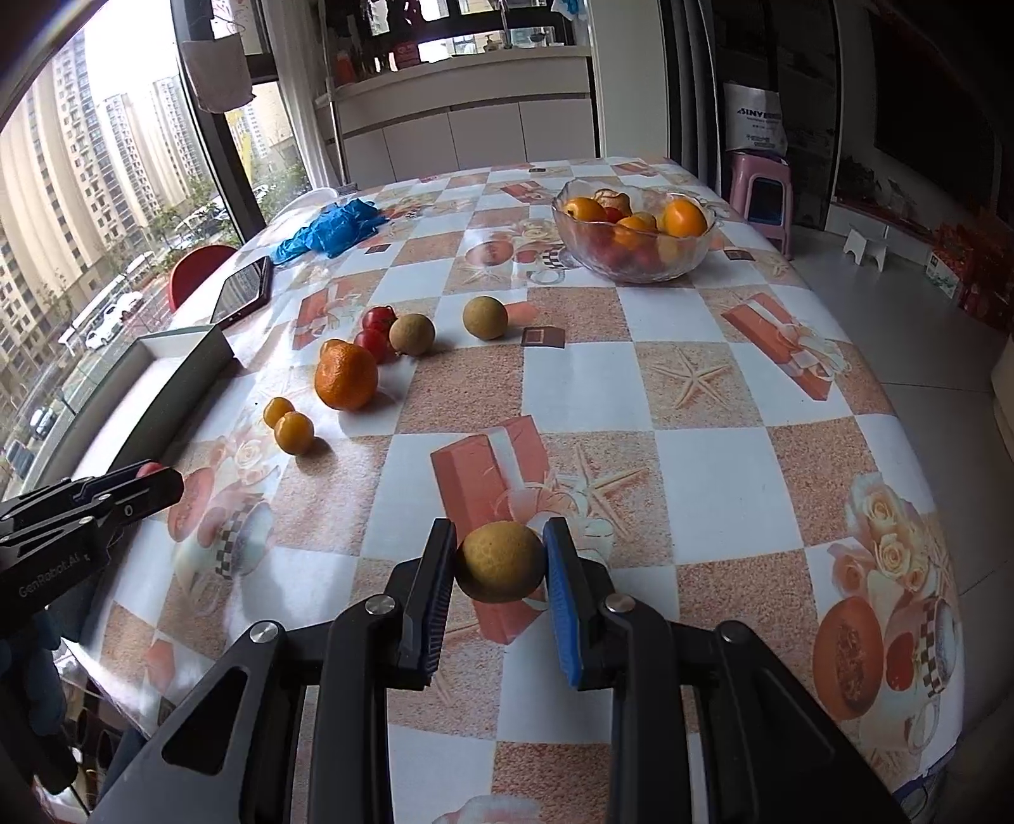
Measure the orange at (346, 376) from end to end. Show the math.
Actual size ≈ 3.5 cm
Edges: (338, 409), (355, 345)
Size in the image = √((355 − 338)² + (409 − 345)²) = 66 px
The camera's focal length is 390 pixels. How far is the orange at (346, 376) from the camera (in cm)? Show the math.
Distance = focal length × actual size ÷ size in the image = 390 × 3.5 ÷ 66 = 20.7 cm
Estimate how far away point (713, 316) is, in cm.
22.2
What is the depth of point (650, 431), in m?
0.174
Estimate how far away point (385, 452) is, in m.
0.188
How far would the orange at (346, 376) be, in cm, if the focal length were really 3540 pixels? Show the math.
Distance = focal length × actual size ÷ size in the image = 3540 × 3.5 ÷ 66 = 187.7 cm
